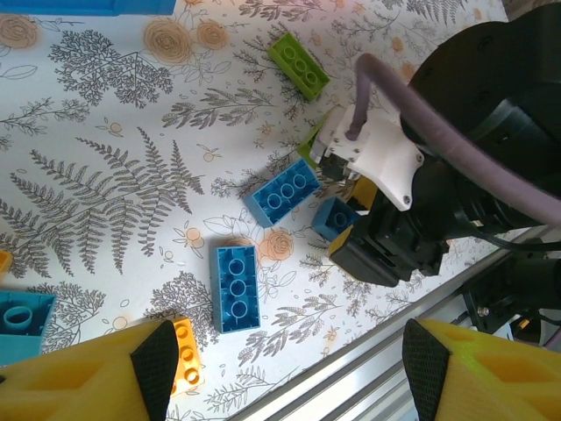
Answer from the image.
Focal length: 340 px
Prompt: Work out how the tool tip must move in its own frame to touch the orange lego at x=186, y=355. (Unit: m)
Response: Move the gripper 0.070 meters to the left, 0.124 meters down and 0.101 meters forward.

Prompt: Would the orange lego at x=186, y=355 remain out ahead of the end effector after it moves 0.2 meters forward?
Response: no

